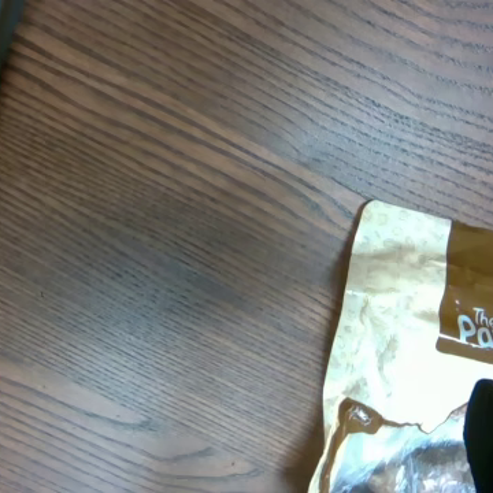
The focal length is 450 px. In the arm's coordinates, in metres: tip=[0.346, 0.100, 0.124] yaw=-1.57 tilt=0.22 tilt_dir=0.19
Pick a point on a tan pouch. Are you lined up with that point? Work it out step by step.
Tan pouch: at (477, 303)
Where the gripper would land: (232, 251)
Gap right in the picture ≈ 0.114 m
Gap up in the picture ≈ -0.017 m
Picture right, in the arm's axes = (cos(yaw), sin(yaw)) = (cos(-1.57), sin(-1.57)) = (0.001, -1.000)
Picture up, in the arm's axes = (-sin(yaw), cos(yaw)) = (1.000, 0.001)
Move = gap right * picture right + gap up * picture up = 0.114 * (0.001, -1.000) + (-0.017) * (1.000, 0.001) = (-0.017, -0.114) m
Target = tip + move = (0.346, 0.100) + (-0.017, -0.114) = (0.329, -0.014) m
Length of the move = sqrt((-0.017)^2 + (-0.114)^2) = 0.115 m
Lined up (within 0.02 m)? 0.115 >= 0.02, so no
